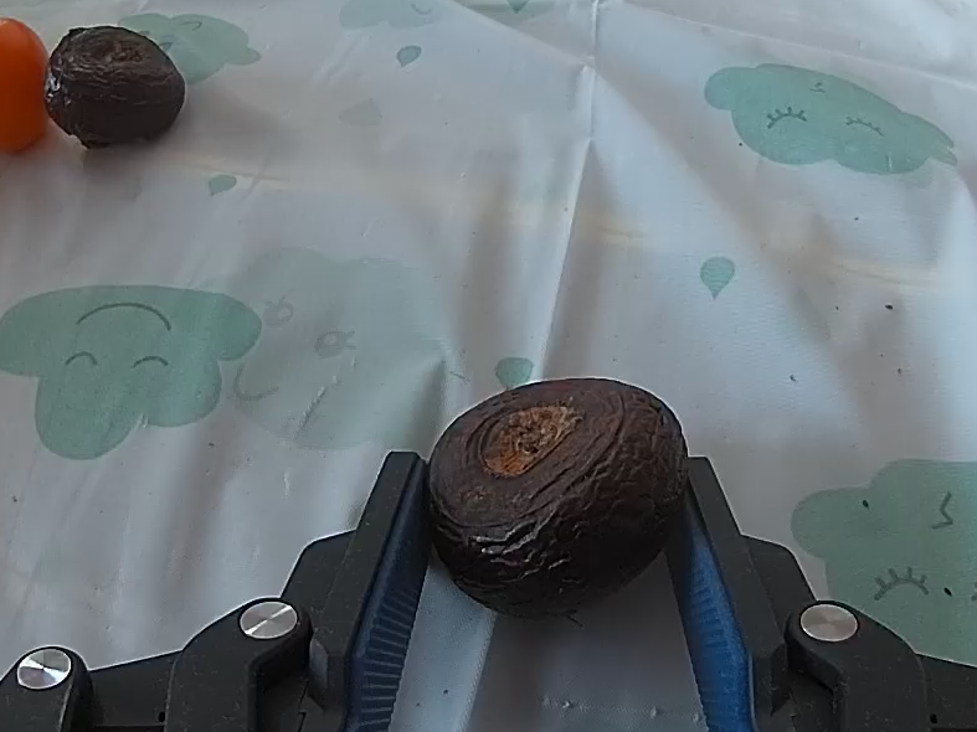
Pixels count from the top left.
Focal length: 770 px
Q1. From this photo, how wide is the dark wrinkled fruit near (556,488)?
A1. 3.6 cm.

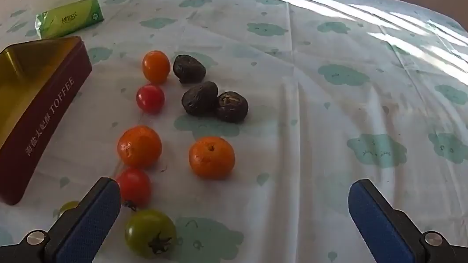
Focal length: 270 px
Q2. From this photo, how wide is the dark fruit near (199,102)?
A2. 3.6 cm.

